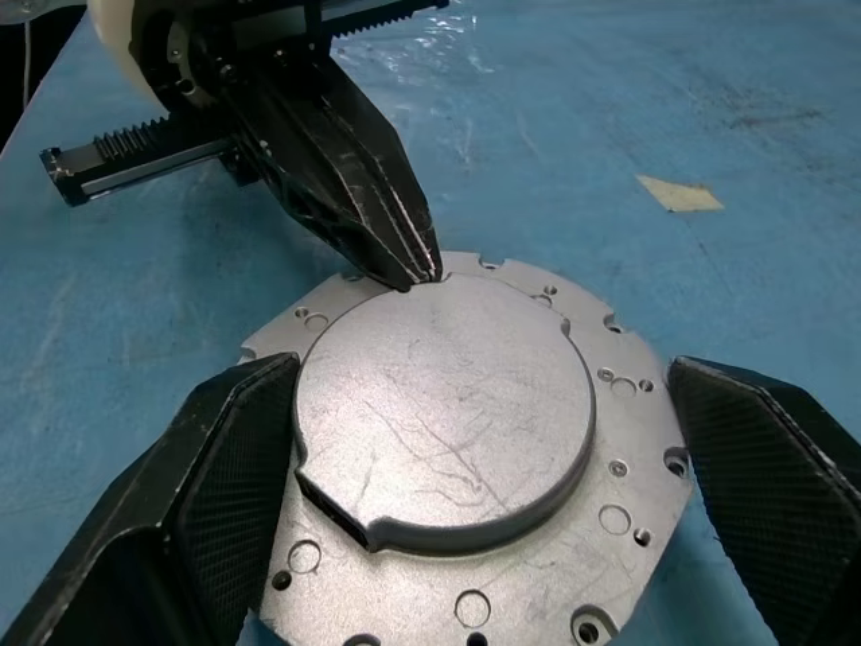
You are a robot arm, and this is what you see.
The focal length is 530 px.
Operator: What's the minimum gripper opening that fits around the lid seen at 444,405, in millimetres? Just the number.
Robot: 50
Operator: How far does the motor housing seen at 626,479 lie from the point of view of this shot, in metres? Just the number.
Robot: 0.087
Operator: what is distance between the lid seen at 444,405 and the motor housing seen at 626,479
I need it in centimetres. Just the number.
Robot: 3.2
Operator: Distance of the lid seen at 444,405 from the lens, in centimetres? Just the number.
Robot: 9.1
